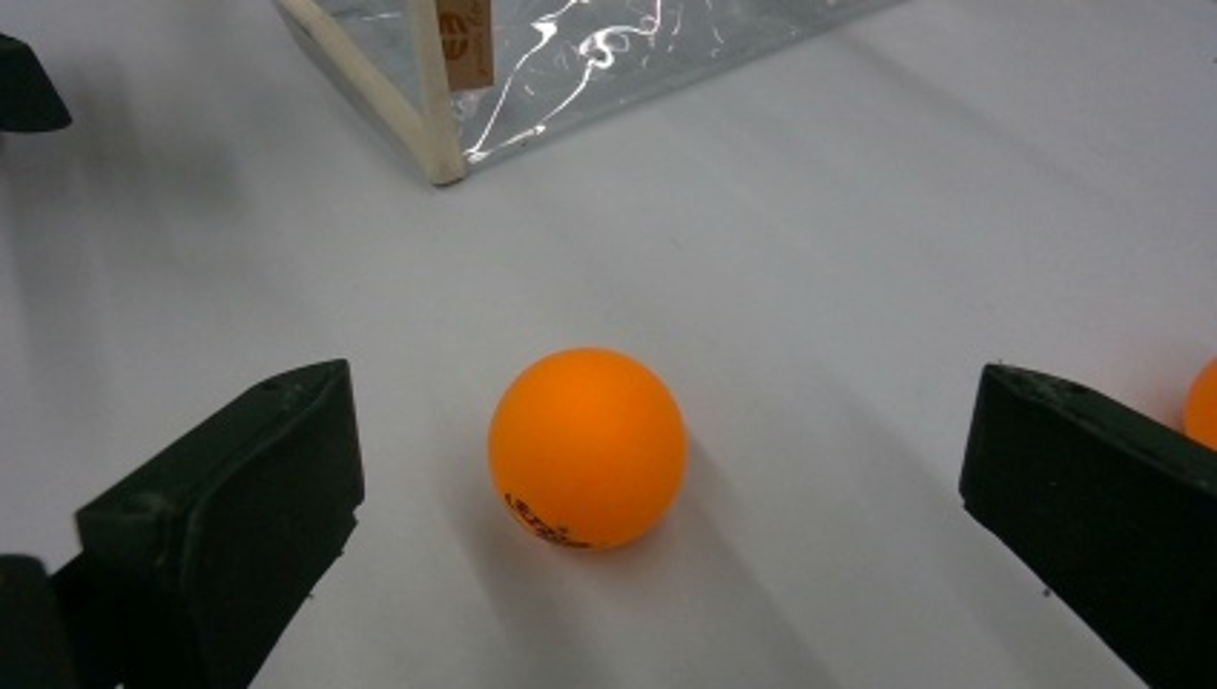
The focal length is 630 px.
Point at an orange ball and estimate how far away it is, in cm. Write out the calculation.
Position in the image: (584, 426)
Opposite edges: (586, 348), (586, 546)
Apparent size = 546 - 348 = 198 px
Actual size: about 3.7 cm
Depth = focal length * actual size / apparent size = 630 * 3.7 / 198 = 11.8 cm
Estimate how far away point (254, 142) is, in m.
0.217
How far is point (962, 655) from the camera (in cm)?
12.4
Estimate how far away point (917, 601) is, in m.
0.130
